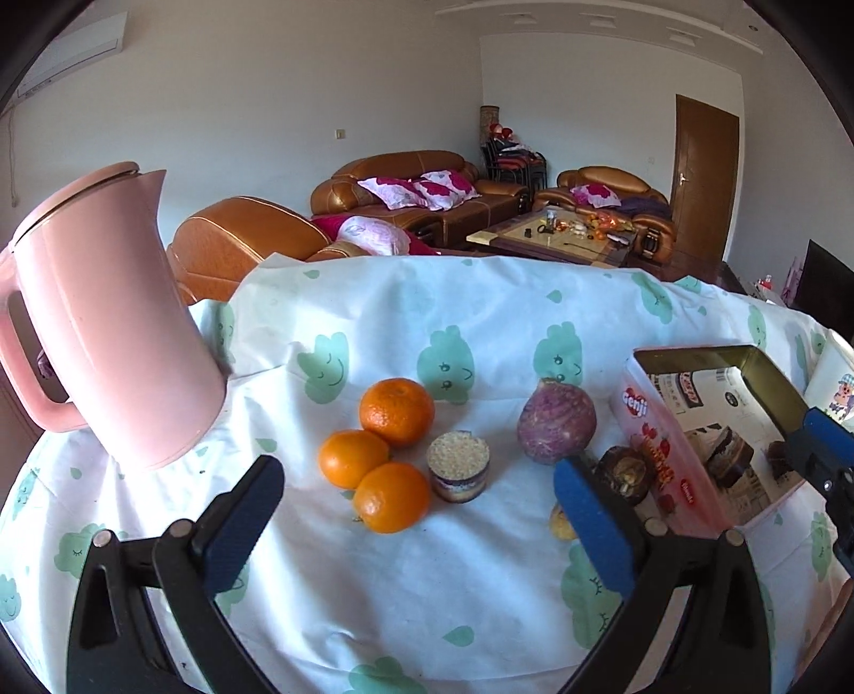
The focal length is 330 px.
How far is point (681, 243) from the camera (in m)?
2.918
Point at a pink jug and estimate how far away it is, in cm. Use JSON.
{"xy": [167, 403], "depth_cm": 18.5}
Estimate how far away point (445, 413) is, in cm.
22.5
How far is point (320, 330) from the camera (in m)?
0.250
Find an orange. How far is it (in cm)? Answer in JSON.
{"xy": [395, 408], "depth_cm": 18.6}
